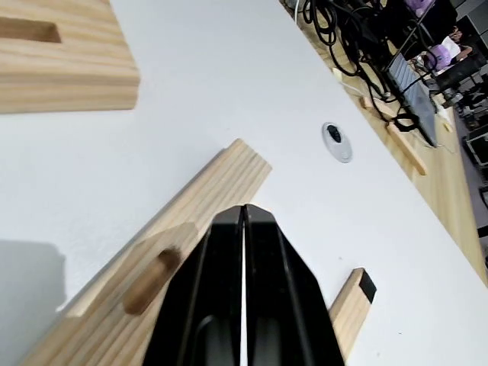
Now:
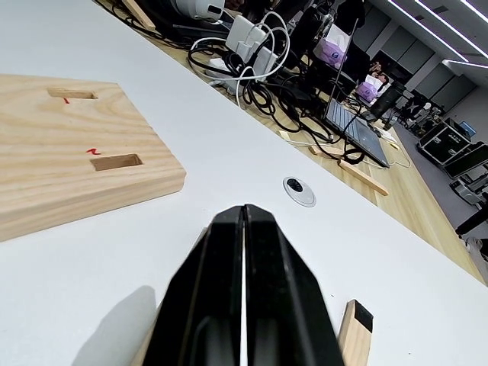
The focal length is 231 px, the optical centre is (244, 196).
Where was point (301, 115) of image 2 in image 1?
[361, 59]
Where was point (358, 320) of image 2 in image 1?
[361, 288]
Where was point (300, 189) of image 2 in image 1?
[338, 140]
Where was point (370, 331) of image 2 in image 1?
[370, 301]
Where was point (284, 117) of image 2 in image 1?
[342, 55]
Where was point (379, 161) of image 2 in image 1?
[428, 137]
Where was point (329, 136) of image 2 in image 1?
[385, 93]
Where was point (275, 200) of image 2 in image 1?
[307, 144]
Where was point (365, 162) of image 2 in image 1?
[414, 133]
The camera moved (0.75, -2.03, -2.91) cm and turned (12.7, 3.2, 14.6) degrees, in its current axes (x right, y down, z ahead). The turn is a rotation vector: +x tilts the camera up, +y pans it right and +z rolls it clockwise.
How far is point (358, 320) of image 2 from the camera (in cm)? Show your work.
Same point in image 1: (361, 288)
Lens distortion: small
Corrected for the turn = (361, 288) rotated by (-12.7, -3.2, -14.6) degrees = (384, 314)
Disparity in x = 384 − 358 = 26 px
Pixels from centre = 384 − 244 = 140 px
Depth = (focal length × move right − pixels from centre × move ahead) ÷ disparity = (231 × 0.75 − 140 × (-2.91)) ÷ 26 = (173.25 − (-407.4)) ÷ 26 = 580.65 ÷ 26 = 22.3 cm
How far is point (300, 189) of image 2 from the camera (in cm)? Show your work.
Same point in image 1: (338, 140)
Lens distortion: small
Corrected for the turn = (338, 140) rotated by (-12.7, -3.2, -14.6) degrees = (310, 173)
Disparity in y = 173 − 189 = -16 px
Pixels from centre = 173 − 196 = -23 px
Depth = (focal length × move down − pixels from centre × move ahead) ÷ disparity = (231 × (-2.03) − (-23) × (-2.91)) ÷ (-16) = (-468.93 − 66.93) ÷ (-16) = -535.86 ÷ (-16) = 33.5 cm
